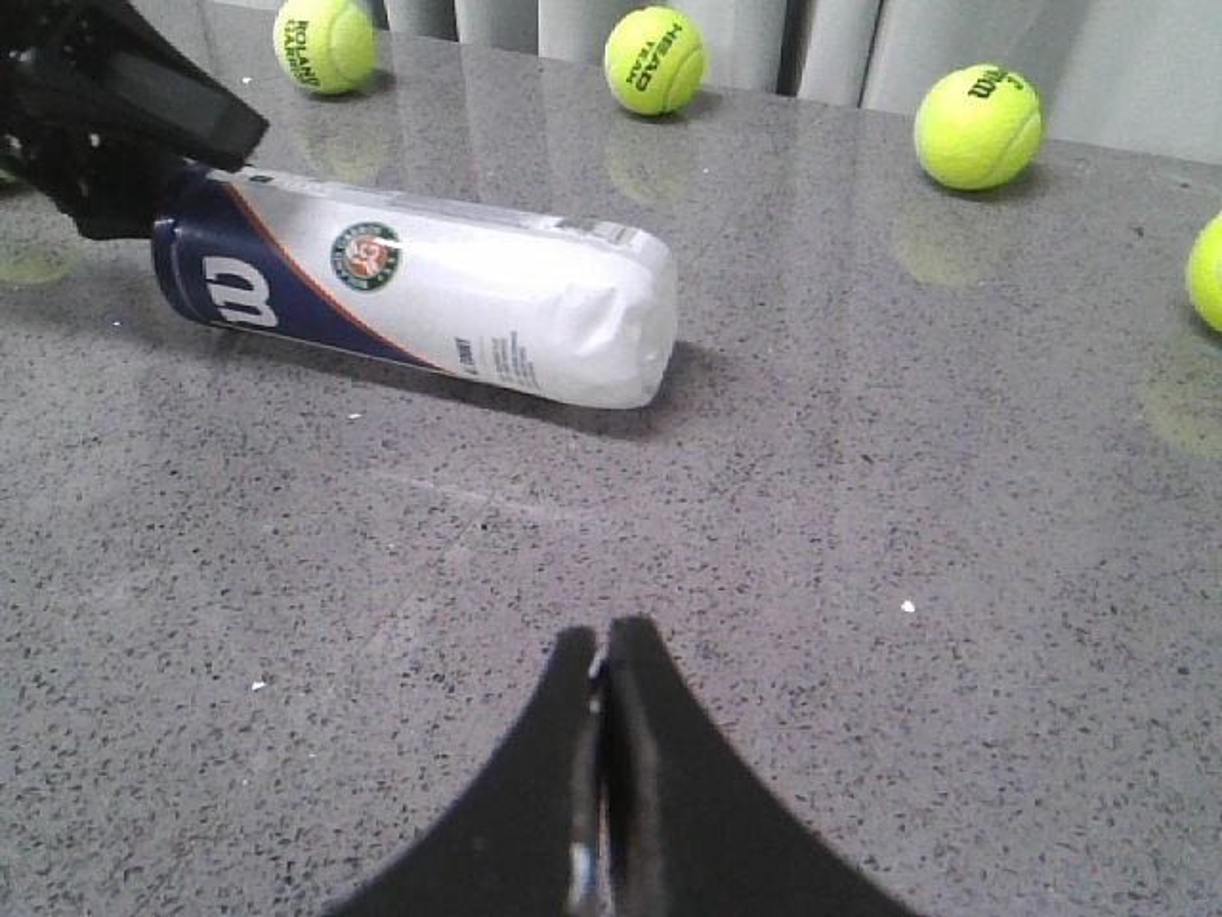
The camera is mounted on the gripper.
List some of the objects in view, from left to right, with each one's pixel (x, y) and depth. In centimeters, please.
1. yellow tennis ball: [327, 46]; 63.6 cm
2. yellow tennis ball: [653, 58]; 59.5 cm
3. yellow tennis ball: [976, 127]; 50.8 cm
4. yellow tennis ball: [1203, 266]; 41.7 cm

